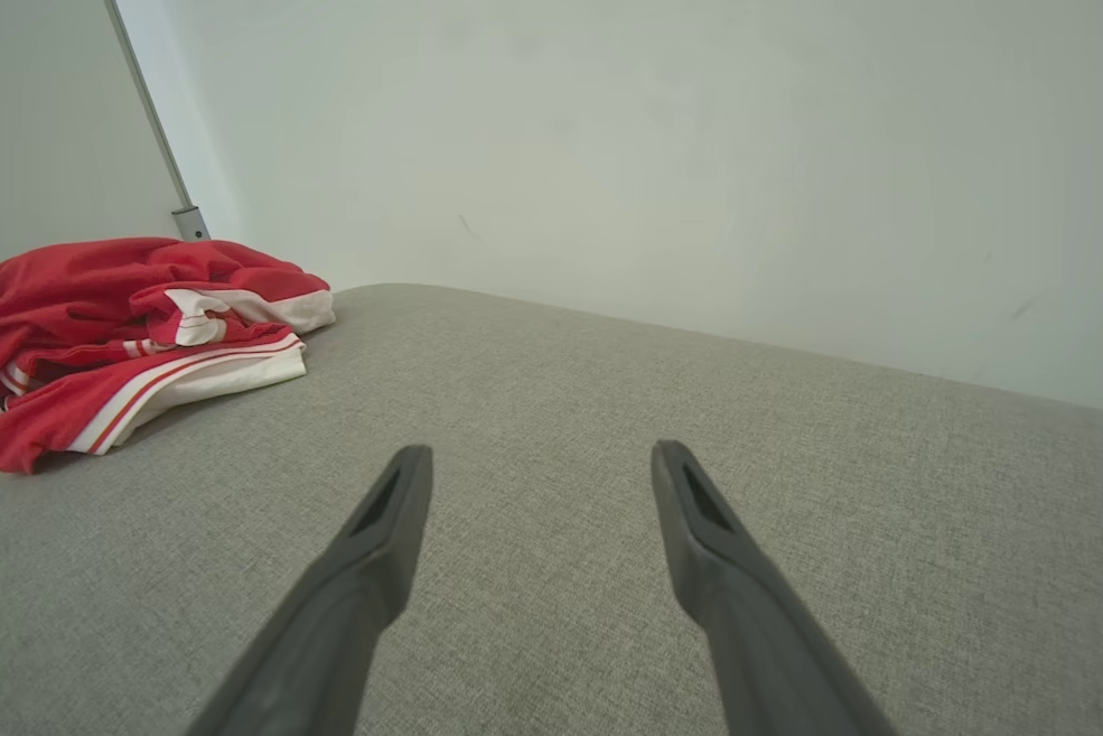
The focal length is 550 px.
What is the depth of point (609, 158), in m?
0.537
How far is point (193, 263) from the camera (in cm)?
36.6
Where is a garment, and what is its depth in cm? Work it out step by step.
Position in the image: (114, 336)
Endpoints: (70, 244), (141, 426)
Apparent size = sqrt((141 - 70)^2 + (426 - 244)^2) = 195 px
Real size ≈ 11.9 cm
Depth = focal length * real size / apparent size = 550 * 11.9 / 195 = 33.6 cm
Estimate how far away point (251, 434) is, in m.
0.309
